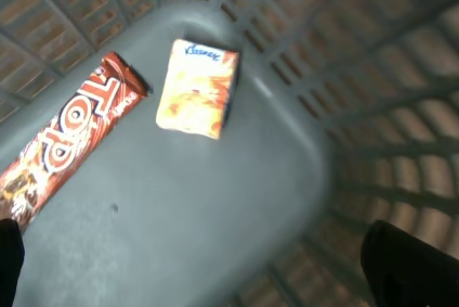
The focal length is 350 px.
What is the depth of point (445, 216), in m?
0.19
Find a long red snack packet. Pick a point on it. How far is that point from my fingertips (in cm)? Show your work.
Where the fingertips would meet: at (186, 240), depth ≈ 9.5 cm
Long red snack packet: at (112, 92), depth ≈ 29.2 cm
Forward = object depth − fingertip depth = 29.2 − 9.5 = 19.7 cm
Right of the fingertips ≈ -6.4 cm
Down from the fingertips ≈ -5.3 cm
Total distance = √(forward² + right² + down²) = √(19.7² + (-6.4)² + (-5.3)²) = 21.4 cm
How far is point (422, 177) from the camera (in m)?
0.21
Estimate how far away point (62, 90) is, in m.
0.30
